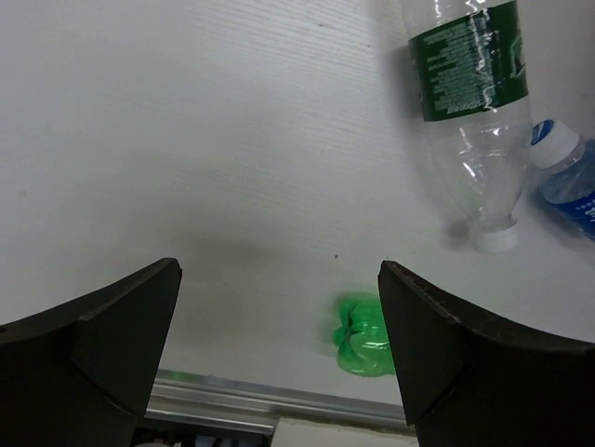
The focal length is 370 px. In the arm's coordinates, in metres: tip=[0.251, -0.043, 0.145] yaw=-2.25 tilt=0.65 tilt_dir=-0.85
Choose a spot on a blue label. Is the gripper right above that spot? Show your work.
Blue label: pixel (544, 128)
Spot straight below the gripper: (262, 205)
Offset right in the picture ≈ 0.198 m
Offset up in the picture ≈ 0.057 m
Picture right, in the arm's axes = (cos(yaw), sin(yaw)) = (cos(-2.25), sin(-2.25)) = (-0.628, -0.778)
Picture up, in the arm's axes = (-sin(yaw), cos(yaw)) = (0.778, -0.628)
Move = offset right × picture right + offset up × picture up = 0.198 × (-0.628, -0.778) + 0.057 × (0.778, -0.628) = (-0.080, -0.190) m
New position = tip + move = (0.251, -0.043) + (-0.080, -0.190) = (0.171, -0.233) m
Distance to move = √((-0.080)² + (-0.190)²) = 0.206 m
Lined up (within 0.02 m)? 0.206 ≥ 0.02, so no
